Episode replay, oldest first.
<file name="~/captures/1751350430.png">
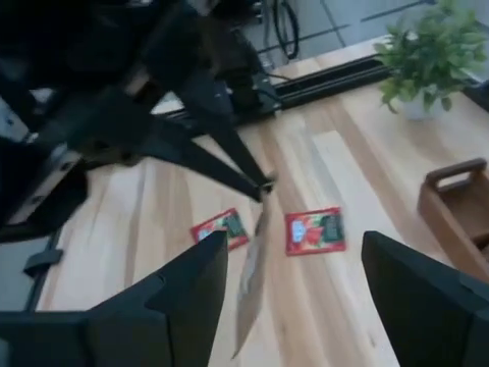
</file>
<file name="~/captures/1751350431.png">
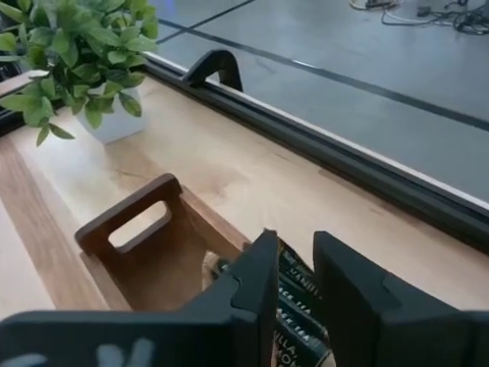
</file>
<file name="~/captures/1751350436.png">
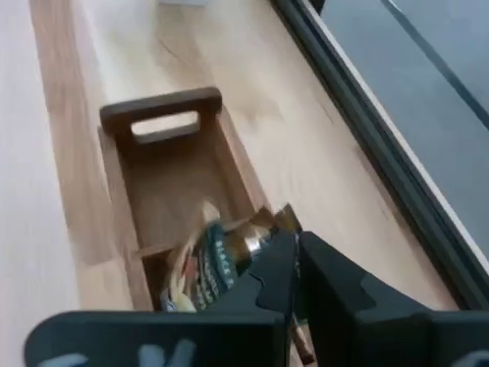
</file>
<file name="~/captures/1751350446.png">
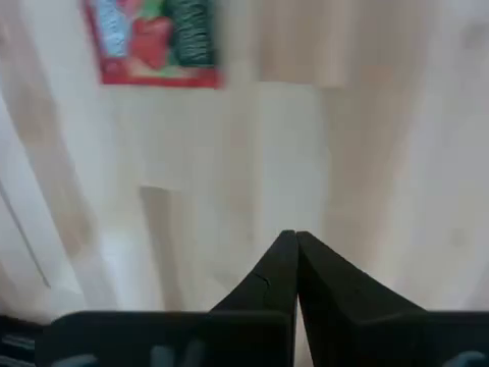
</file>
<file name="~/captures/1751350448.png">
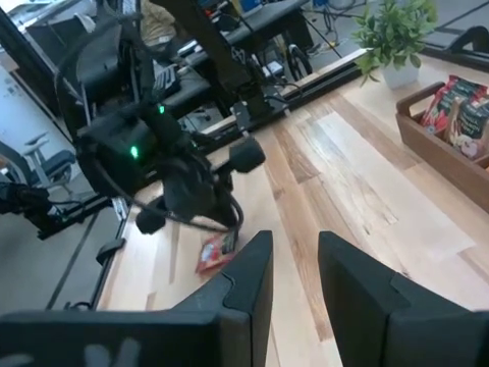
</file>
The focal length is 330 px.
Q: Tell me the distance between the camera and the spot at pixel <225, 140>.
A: 78.9 centimeters
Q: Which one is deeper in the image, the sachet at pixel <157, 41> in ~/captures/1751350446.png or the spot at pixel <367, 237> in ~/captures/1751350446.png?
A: The spot at pixel <367, 237> in ~/captures/1751350446.png
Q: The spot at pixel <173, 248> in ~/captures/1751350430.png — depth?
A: 47.8 centimeters
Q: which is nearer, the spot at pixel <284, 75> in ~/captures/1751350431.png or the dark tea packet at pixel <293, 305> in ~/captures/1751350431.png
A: The dark tea packet at pixel <293, 305> in ~/captures/1751350431.png
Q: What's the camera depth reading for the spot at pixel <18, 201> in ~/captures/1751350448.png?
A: 79.9 centimeters
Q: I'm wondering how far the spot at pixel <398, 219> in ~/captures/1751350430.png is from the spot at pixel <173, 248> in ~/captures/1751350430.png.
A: 30.8 centimeters
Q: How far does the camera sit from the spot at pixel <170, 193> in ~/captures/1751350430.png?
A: 56.3 centimeters
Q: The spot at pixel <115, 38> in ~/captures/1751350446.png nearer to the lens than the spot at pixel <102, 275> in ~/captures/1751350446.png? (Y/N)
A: Y
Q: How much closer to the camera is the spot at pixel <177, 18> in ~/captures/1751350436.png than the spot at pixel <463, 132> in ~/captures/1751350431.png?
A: 123.5 centimeters
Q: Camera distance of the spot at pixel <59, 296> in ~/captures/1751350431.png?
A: 24.7 centimeters
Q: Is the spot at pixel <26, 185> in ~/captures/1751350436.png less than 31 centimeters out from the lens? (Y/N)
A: Y
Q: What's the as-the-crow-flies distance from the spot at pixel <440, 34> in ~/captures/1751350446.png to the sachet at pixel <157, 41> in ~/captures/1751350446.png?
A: 13.9 centimeters
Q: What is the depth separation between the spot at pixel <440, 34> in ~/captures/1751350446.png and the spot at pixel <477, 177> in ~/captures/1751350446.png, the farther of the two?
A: 2.7 centimeters
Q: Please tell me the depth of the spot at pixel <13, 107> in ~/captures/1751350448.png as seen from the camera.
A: 385.6 centimeters
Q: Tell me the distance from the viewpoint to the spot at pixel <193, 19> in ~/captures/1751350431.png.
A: 327.2 centimeters
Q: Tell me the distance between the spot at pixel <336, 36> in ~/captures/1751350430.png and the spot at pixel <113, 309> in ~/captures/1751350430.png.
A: 277.7 centimeters
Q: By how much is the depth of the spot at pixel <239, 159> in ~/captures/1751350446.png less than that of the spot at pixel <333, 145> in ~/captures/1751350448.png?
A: 36.2 centimeters
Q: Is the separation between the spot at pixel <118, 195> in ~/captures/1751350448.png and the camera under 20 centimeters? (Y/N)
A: N
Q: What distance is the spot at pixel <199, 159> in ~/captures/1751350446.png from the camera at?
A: 21.3 centimeters
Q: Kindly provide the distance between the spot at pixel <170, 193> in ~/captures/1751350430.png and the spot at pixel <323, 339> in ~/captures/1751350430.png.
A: 33.9 centimeters
